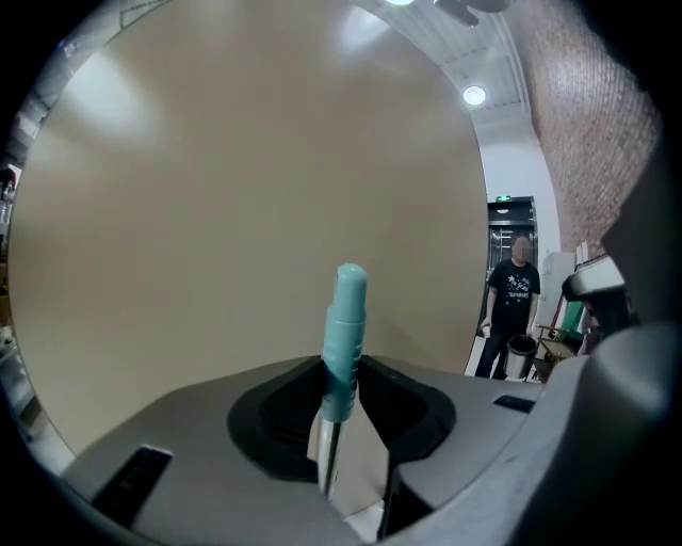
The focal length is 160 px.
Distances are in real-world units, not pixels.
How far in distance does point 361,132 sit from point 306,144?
7.1 cm

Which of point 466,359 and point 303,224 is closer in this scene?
point 303,224

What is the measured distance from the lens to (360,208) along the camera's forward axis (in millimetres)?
147

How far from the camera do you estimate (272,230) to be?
0.370 feet

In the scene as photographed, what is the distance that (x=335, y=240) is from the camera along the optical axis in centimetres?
13.7

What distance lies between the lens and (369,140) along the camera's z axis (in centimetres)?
14.8

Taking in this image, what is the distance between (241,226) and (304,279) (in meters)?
0.063

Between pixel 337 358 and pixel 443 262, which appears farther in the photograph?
pixel 443 262

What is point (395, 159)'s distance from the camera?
16.8 cm

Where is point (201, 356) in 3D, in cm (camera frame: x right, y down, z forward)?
(-11.5, 6.9, 9.8)

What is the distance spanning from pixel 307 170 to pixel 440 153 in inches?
10.45

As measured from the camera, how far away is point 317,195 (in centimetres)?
12.6

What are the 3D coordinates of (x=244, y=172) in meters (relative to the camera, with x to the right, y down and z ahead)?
(-0.075, -0.077, 0.100)

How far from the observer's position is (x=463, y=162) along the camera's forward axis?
274 millimetres

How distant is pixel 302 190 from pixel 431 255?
186mm

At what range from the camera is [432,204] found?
0.207m

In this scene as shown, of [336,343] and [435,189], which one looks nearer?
[336,343]
